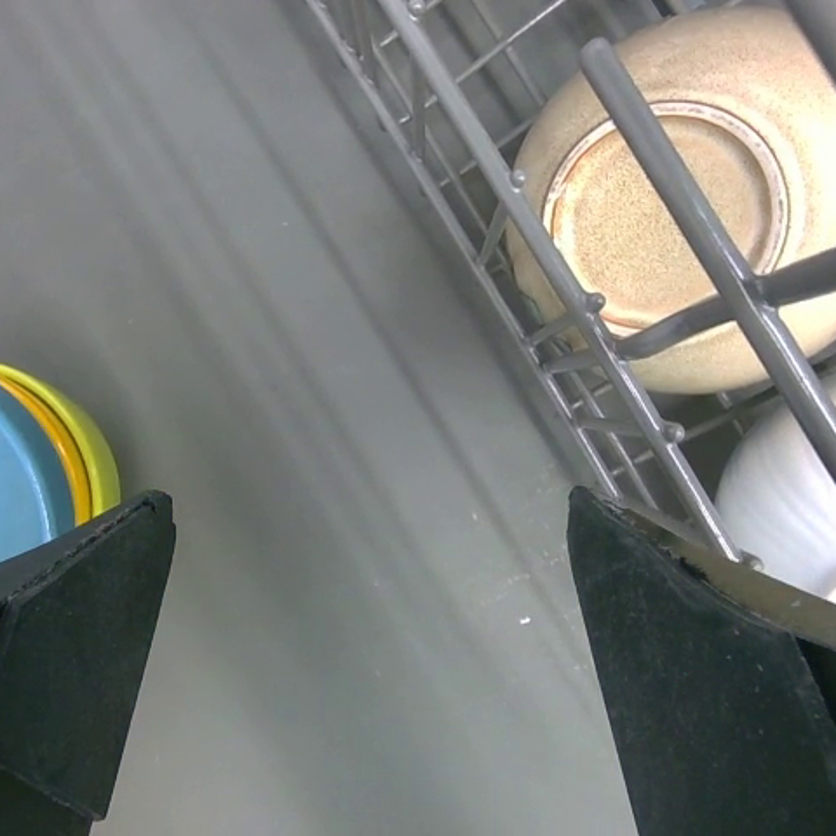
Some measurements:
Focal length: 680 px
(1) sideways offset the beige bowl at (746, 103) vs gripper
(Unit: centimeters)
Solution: 8.9 cm to the right, more or less.
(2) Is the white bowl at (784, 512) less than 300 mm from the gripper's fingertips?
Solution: yes
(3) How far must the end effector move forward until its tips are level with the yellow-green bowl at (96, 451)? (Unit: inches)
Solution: Still 3.0 in.
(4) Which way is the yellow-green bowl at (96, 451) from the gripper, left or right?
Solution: Left, I think.
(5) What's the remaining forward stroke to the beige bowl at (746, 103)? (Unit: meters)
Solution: About 0.080 m, forward only.
